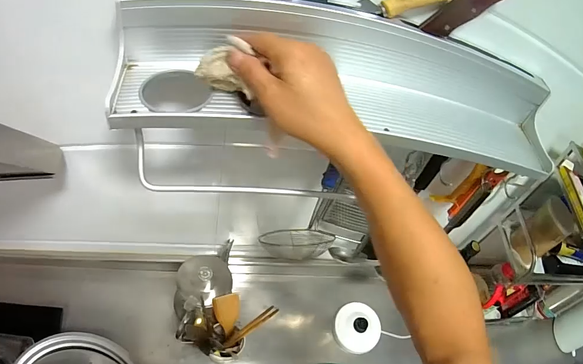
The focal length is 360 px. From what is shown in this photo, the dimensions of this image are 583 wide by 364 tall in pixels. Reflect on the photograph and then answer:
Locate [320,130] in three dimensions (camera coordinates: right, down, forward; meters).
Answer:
(0.024, -0.041, 0.285)

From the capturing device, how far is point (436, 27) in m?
0.391

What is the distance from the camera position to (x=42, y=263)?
0.638 meters

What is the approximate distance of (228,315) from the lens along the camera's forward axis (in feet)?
2.015

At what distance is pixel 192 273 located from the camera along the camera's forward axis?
0.614 metres

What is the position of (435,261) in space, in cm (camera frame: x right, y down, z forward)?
(12.8, 6.1, 29.3)

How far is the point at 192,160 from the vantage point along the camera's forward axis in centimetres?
53.8

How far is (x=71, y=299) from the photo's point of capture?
2.208 ft

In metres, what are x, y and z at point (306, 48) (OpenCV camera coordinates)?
(0.018, -0.114, 0.294)

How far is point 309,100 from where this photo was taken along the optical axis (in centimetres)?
28.8

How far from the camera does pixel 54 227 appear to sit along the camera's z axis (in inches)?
23.02

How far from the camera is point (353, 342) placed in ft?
2.578
